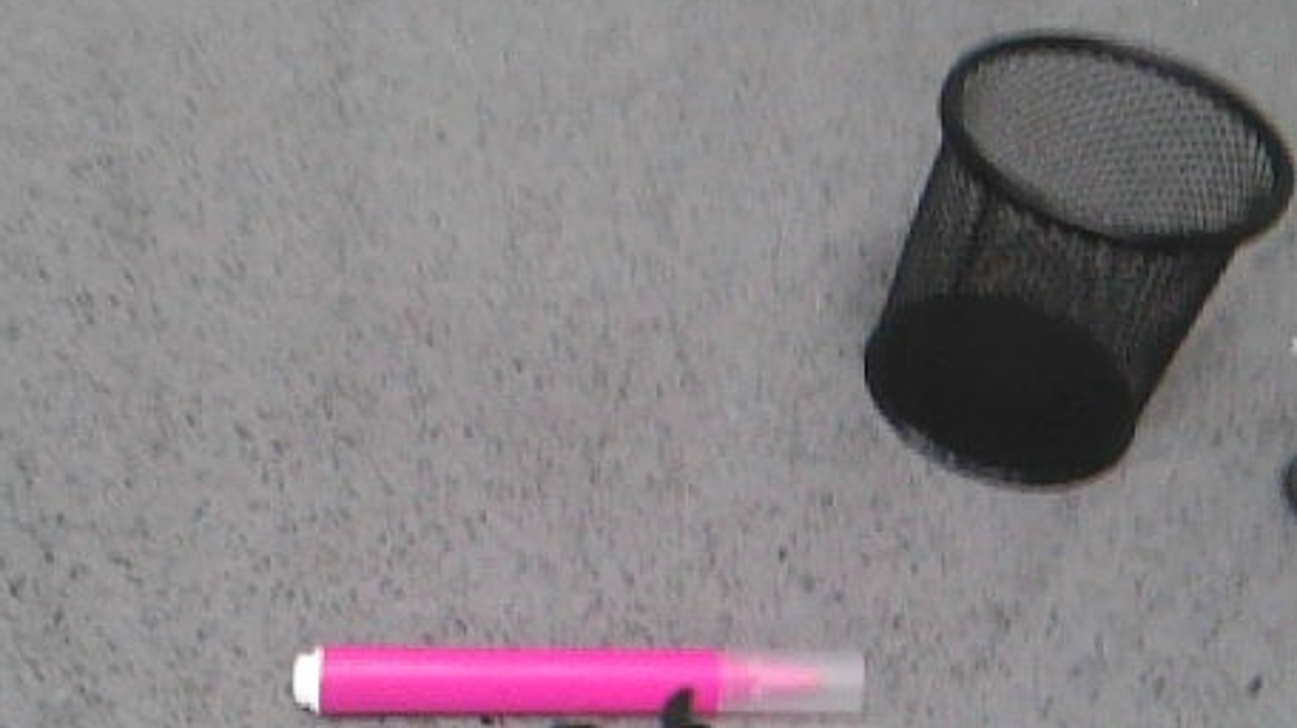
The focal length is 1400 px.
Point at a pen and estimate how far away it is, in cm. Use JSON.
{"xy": [339, 681], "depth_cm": 31.6}
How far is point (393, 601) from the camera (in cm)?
34.9
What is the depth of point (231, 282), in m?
0.419
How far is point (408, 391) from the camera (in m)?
0.399
